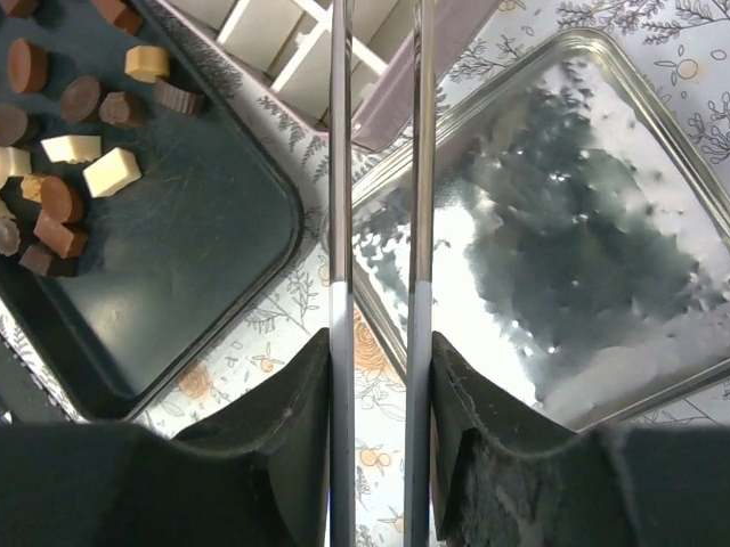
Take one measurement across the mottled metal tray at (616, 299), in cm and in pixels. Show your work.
Real span ≈ 19.1 cm
Opposite edges: (466, 100), (678, 397)
Span in pixels = √((678 − 466)² + (397 − 100)²) = 365 px
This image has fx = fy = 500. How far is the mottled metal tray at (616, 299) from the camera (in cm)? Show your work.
Distance = focal length × real span / span in pixels = 500 × 19.1 / 365 = 26.2 cm
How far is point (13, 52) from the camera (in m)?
0.350
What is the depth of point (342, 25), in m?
0.129
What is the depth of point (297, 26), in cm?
29.4
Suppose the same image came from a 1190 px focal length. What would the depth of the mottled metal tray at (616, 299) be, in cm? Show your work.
Distance = focal length × real span / span in pixels = 1190 × 19.1 / 365 = 62.3 cm
